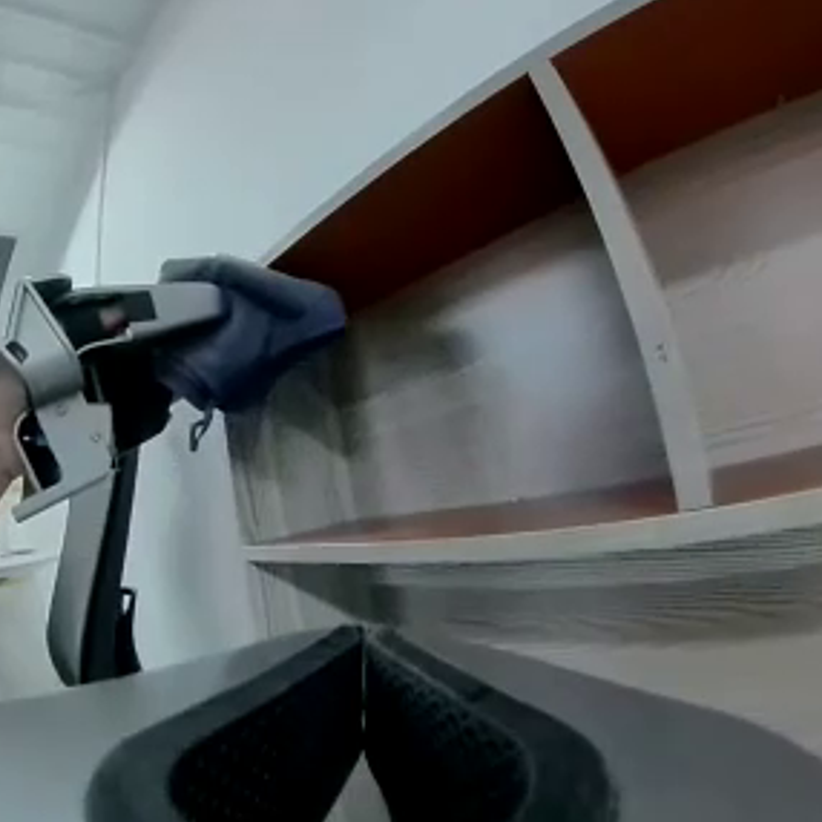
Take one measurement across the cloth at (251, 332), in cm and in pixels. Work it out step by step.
True size ≈ 9.8 cm
Edges: (251, 265), (251, 406)
Apparent size = 406 - 265 = 141 px
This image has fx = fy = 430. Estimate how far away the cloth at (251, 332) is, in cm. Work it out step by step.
Depth = focal length × true size / apparent size = 430 × 9.8 / 141 = 29.9 cm
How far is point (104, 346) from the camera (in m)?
0.222
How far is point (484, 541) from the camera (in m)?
0.185
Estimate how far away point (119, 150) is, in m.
1.132
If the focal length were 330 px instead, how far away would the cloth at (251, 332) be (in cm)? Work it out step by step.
Depth = focal length × true size / apparent size = 330 × 9.8 / 141 = 22.9 cm
